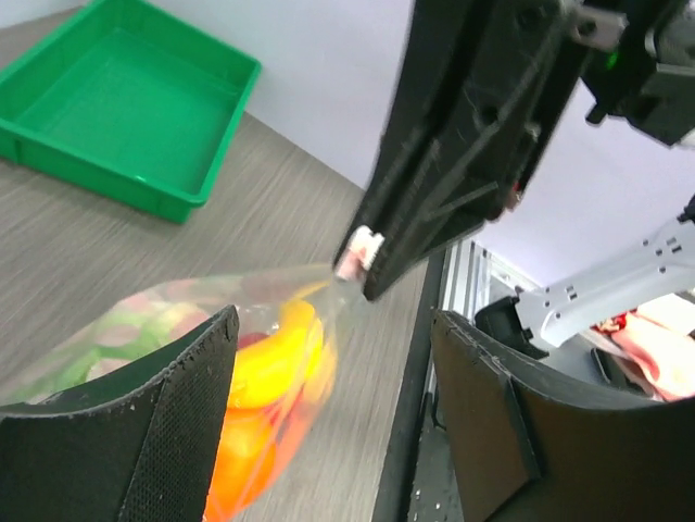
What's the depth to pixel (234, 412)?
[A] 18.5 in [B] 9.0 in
[B]
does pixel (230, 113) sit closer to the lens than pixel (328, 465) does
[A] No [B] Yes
[A]
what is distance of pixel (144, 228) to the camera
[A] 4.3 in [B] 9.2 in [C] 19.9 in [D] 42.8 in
[C]
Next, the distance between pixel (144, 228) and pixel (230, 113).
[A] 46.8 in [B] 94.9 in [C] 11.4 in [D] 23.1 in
[C]
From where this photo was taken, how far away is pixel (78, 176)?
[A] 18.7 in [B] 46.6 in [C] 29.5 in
[A]
